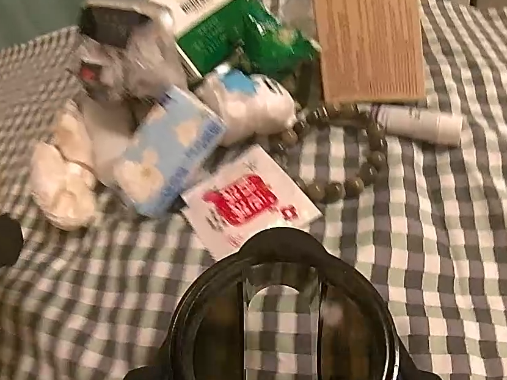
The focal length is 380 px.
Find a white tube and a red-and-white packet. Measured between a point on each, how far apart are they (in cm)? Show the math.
White tube: at (425, 124), depth ≈ 22.2 cm
Red-and-white packet: at (248, 200), depth ≈ 21.7 cm
Offset in the image plane ≈ 12.2 cm
Depth offset = 22.2 − 21.7 = 0.5 cm
Straight-line distance = √(offset in the image plane² + depth offset²) = √(12.2² + 0.5²) = 12.2 cm
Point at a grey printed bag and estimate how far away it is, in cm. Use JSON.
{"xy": [120, 54], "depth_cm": 21.0}
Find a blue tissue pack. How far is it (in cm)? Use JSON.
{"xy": [168, 158], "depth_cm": 20.4}
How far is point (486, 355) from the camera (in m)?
0.150
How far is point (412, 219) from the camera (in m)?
0.199
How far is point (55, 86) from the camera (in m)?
0.354
